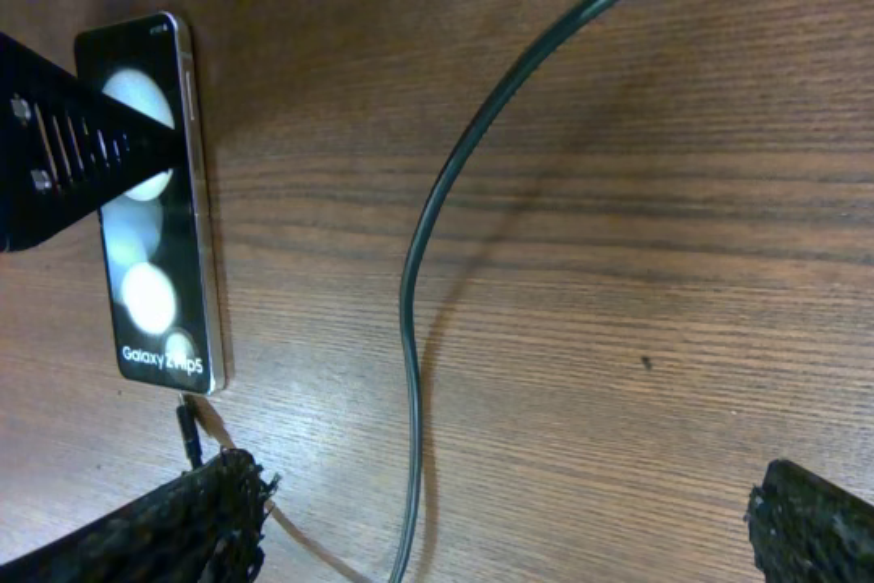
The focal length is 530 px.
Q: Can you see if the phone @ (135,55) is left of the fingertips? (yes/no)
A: yes
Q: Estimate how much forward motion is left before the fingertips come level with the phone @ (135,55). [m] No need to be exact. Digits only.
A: 0.17
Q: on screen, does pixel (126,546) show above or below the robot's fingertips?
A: below
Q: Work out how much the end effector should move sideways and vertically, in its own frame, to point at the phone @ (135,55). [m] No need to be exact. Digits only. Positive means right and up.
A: -0.16, 0.07
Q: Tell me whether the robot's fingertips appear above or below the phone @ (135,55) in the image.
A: below
